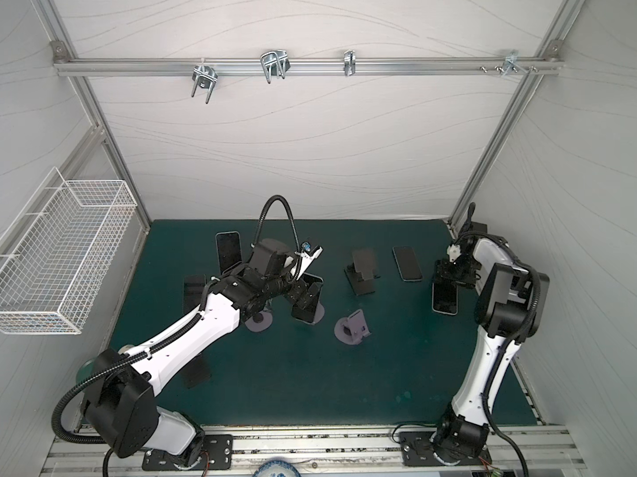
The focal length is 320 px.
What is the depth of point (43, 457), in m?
0.74
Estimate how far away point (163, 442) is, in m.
0.56
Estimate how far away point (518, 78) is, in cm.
88.5
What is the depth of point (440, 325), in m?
1.01
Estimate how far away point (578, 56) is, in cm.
75.2
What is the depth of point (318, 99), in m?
0.91
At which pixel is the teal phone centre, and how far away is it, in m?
(301, 309), 0.732 m
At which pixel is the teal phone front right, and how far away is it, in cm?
(407, 261), 111.9 cm
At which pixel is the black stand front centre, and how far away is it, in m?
(198, 370), 0.873 m
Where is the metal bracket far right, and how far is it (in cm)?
(510, 60), 78.4 cm
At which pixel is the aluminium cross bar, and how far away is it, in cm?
(542, 66), 80.7 cm
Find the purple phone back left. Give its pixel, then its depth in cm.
(227, 242), 97.9 cm
